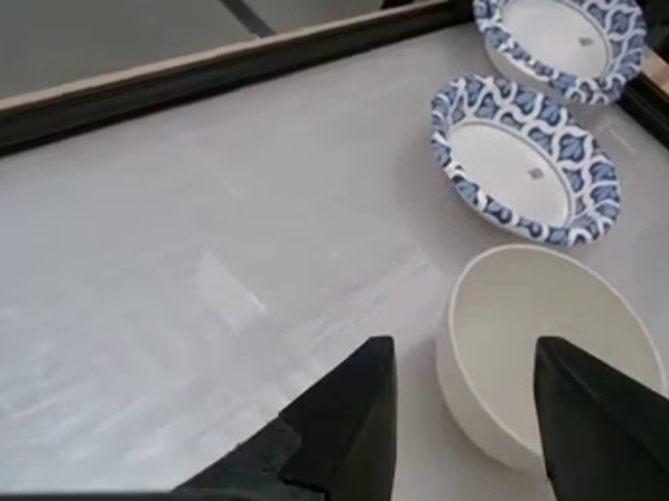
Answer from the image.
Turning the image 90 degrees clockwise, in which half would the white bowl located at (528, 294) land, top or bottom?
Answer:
bottom
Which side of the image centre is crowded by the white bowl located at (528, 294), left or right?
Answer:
right
